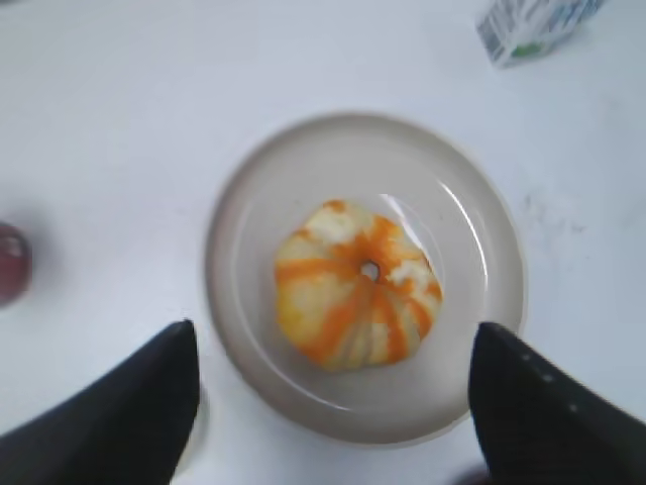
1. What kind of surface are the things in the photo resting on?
They are on a plain white surface that looks like a tabletop.
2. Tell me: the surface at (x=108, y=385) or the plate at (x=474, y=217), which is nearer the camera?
The surface at (x=108, y=385)
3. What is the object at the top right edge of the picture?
A small white box-like item with some green
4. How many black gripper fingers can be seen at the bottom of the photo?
There are two black gripper fingers.
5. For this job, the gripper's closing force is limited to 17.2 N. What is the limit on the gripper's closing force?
17.2 N
